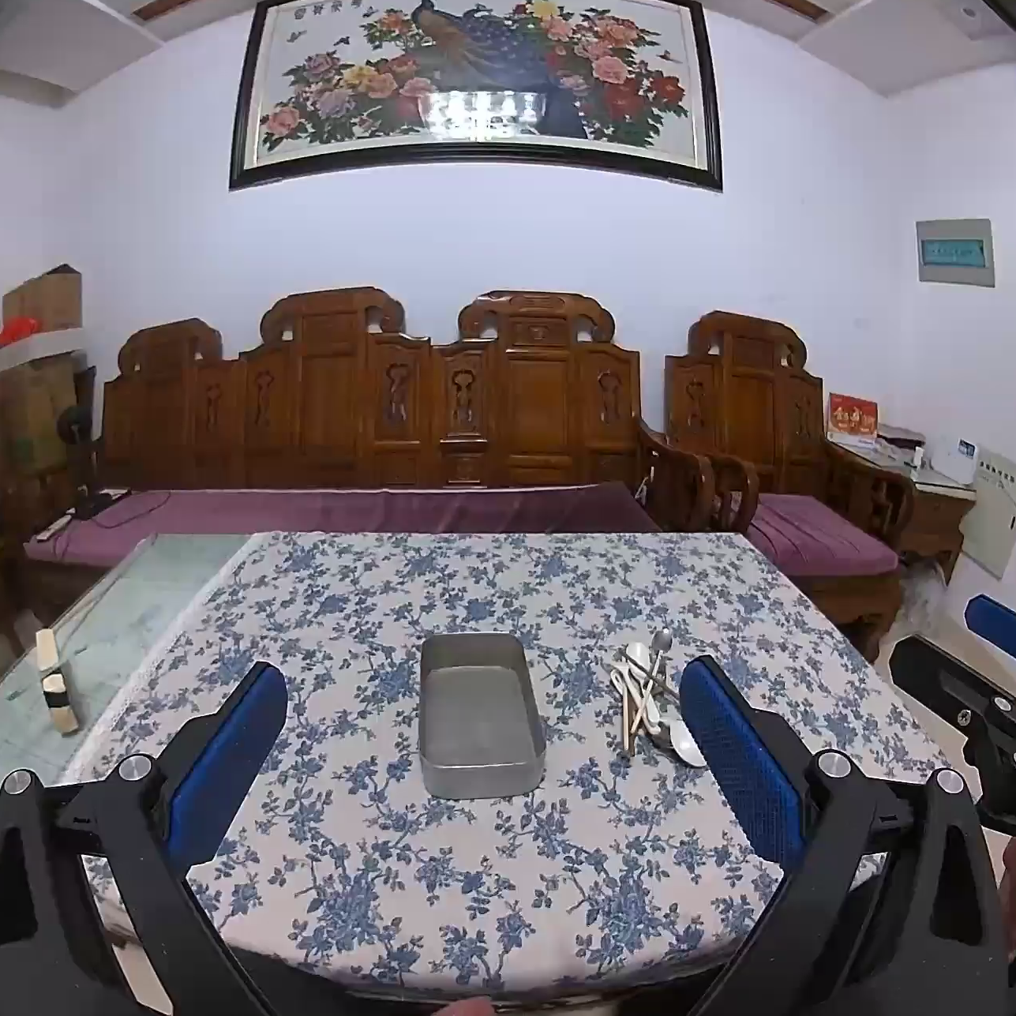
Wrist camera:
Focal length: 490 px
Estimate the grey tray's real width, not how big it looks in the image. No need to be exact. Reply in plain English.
Best guess: 5 in.
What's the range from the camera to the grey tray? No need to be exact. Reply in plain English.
Close to 19 in.
